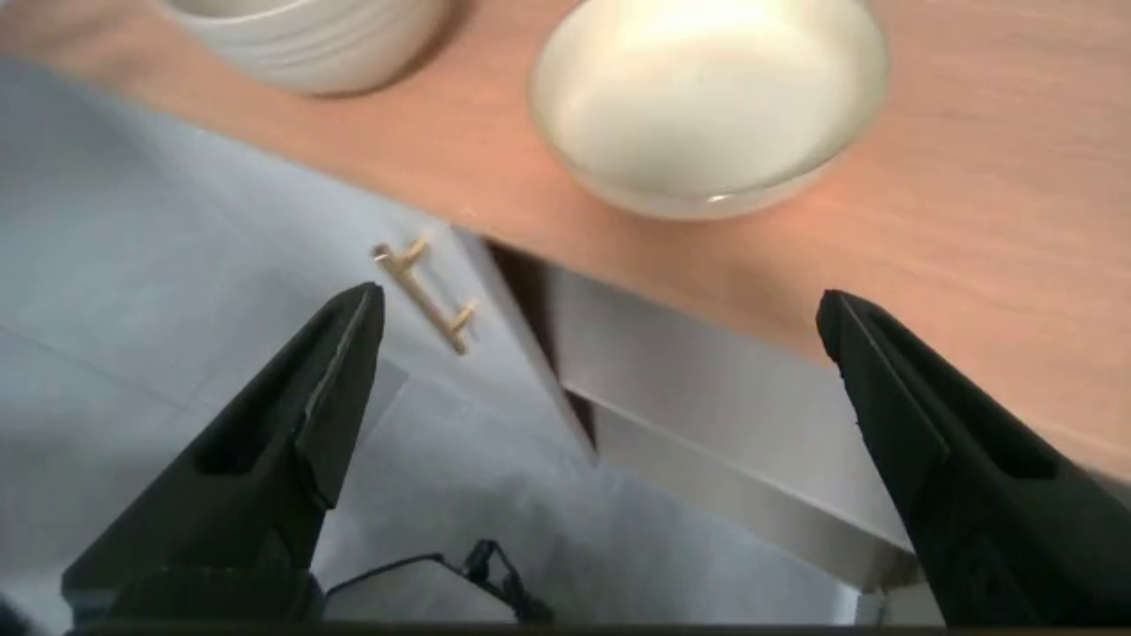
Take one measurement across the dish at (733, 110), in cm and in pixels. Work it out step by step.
Actual size ≈ 13.7 cm
Opposite edges: (531, 110), (877, 110)
Size in pixels = 877 - 531 = 346 px
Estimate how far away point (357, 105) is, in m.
0.308
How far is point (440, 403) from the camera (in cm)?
104.5
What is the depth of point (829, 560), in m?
0.754
